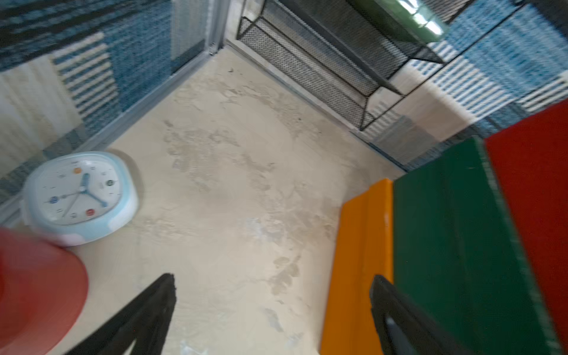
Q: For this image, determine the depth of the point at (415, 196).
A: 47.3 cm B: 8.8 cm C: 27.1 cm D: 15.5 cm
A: C: 27.1 cm
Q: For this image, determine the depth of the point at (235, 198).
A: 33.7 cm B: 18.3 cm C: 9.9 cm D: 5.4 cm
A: A: 33.7 cm
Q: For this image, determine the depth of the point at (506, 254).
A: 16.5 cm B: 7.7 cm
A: A: 16.5 cm
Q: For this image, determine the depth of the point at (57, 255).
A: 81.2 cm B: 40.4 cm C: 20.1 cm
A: C: 20.1 cm
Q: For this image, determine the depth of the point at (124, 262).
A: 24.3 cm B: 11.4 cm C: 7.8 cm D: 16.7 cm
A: A: 24.3 cm
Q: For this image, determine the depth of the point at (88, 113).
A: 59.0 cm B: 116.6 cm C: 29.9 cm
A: C: 29.9 cm
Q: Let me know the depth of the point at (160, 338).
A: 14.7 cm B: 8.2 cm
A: B: 8.2 cm
